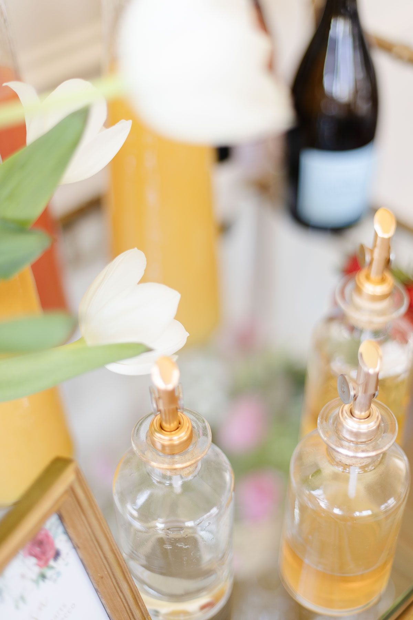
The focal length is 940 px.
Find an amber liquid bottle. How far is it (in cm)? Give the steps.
Pixel: (346, 498)
Edge pixels: (327, 612), (370, 340)
Span in pixels = sqrt((370 - 327)^2 + (612 - 340)^2) = 275 px
Actual span ≈ 16.6 cm
Depth = focal length * actual span / span in pixels = 940 * 16.6 / 275 = 56.7 cm
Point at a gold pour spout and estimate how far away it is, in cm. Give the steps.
Pixel: (360, 396)
Edge pixels: (354, 441), (369, 340)
Span in pixels = sqrt((369 - 354)^2 + (441 - 340)^2) = 102 px
Actual span ≈ 5.6 cm
Depth = focal length * actual span / span in pixels = 940 * 5.6 / 102 = 51.6 cm
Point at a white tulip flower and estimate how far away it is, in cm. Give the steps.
Pixel: (93, 133)
Edge pixels: (7, 82), (113, 157)
Span in pixels = sqrt((113 - 7)^2 + (157 - 82)^2) = 130 px
Actual span ≈ 7.2 cm
Depth = focal length * actual span / span in pixels = 940 * 7.2 / 130 = 52.1 cm
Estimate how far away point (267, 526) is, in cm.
74.3
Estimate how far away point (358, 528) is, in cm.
56.3
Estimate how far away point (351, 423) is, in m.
0.52
